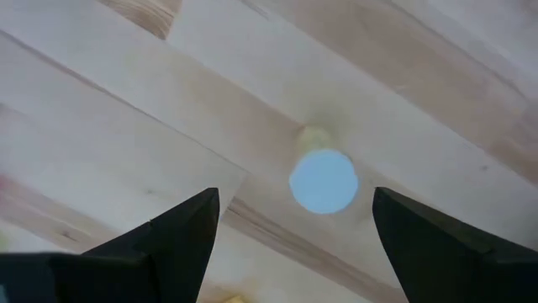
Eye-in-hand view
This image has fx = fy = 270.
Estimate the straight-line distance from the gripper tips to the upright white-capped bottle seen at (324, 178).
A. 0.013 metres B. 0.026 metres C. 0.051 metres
A
